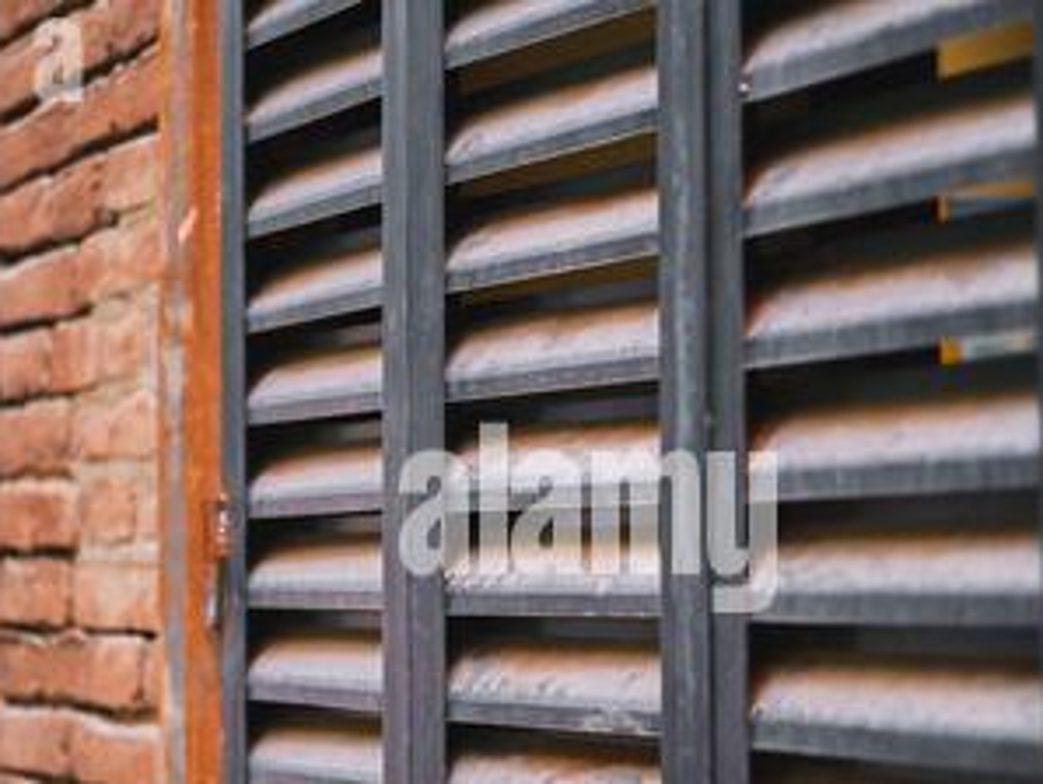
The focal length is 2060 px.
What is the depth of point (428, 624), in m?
1.614
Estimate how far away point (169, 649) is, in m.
1.861
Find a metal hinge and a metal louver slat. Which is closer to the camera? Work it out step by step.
Metal hinge: pixel (218, 561), depth ≈ 181.5 cm
Metal louver slat: pixel (554, 124), depth ≈ 155.4 cm
Depths: 155.4 < 181.5
Answer: metal louver slat
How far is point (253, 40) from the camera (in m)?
1.789
